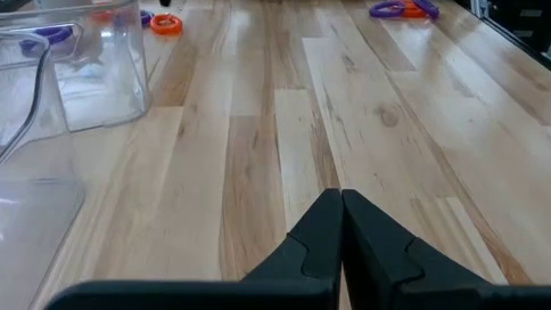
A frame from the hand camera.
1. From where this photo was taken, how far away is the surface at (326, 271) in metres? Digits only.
0.061
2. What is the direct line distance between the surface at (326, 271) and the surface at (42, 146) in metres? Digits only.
0.279
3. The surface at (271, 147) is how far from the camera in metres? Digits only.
0.317
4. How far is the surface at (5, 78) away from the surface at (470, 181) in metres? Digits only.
0.338
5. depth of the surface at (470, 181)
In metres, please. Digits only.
0.281
